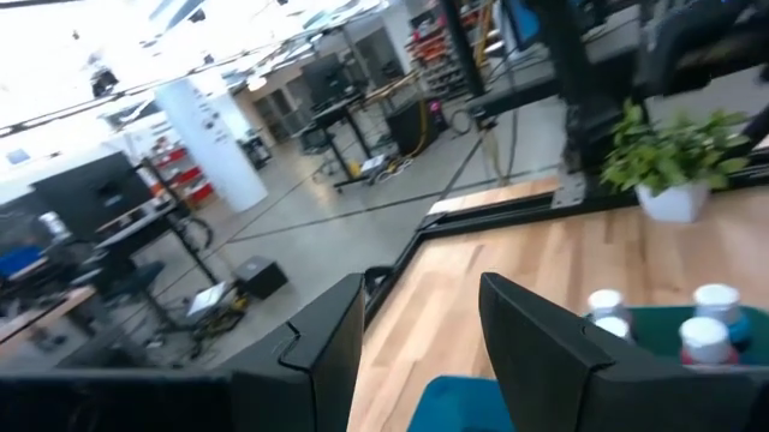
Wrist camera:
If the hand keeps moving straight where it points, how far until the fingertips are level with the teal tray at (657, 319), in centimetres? 21.7 centimetres.
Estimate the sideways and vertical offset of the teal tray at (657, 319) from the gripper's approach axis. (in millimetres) Right 246 millimetres, down 160 millimetres.
